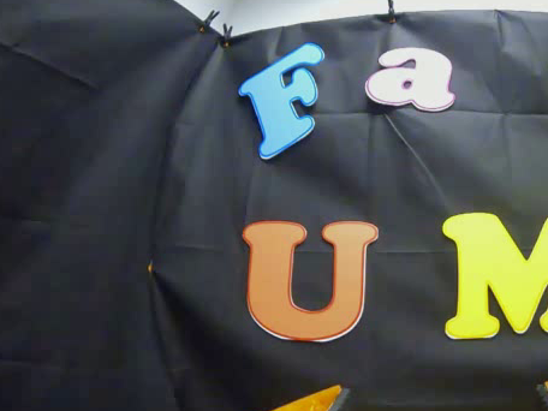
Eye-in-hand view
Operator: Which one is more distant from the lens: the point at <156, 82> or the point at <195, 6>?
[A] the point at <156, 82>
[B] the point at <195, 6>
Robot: [B] the point at <195, 6>
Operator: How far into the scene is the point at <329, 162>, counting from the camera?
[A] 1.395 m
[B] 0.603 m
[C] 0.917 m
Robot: [C] 0.917 m
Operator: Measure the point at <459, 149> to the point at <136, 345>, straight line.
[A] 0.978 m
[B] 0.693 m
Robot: [A] 0.978 m
